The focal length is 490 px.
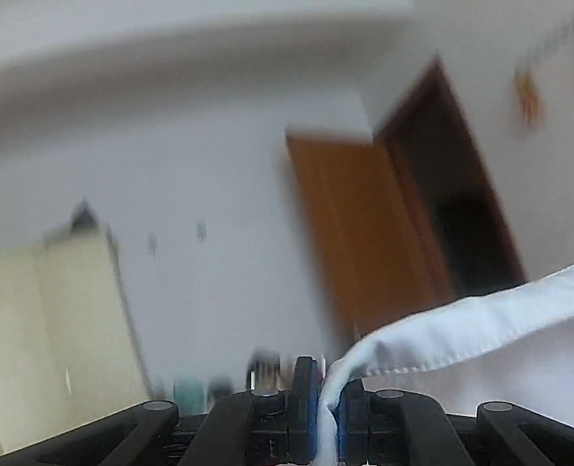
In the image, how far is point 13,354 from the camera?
5.948 feet

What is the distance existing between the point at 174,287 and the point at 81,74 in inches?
46.10

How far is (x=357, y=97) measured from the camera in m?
2.956

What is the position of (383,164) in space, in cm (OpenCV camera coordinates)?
(54.7, -39.0, 275.8)

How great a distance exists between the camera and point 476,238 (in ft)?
7.300

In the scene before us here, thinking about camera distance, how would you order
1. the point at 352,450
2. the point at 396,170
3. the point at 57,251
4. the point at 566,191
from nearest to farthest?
1. the point at 352,450
2. the point at 566,191
3. the point at 57,251
4. the point at 396,170

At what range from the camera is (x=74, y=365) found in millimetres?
1907

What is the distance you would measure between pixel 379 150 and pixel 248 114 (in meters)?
0.788

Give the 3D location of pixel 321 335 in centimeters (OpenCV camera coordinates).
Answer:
(17.6, 52.9, 250.0)

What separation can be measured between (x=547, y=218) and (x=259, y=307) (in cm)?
147.1

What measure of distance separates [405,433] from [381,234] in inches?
100.09

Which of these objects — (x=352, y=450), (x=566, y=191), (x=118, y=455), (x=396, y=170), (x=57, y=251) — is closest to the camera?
(x=118, y=455)

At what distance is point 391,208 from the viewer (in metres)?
2.686

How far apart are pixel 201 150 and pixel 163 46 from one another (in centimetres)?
71.9

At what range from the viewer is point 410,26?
2.248 m

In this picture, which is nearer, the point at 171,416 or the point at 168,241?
the point at 171,416

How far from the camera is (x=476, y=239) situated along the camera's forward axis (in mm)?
2228

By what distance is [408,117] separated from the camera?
2.545 metres

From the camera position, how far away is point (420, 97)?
234.8 cm

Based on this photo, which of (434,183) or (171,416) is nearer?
(171,416)

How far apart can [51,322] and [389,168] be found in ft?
6.441

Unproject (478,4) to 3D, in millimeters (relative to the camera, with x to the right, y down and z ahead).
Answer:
(760, -945, 1752)

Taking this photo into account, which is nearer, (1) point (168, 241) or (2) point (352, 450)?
(2) point (352, 450)
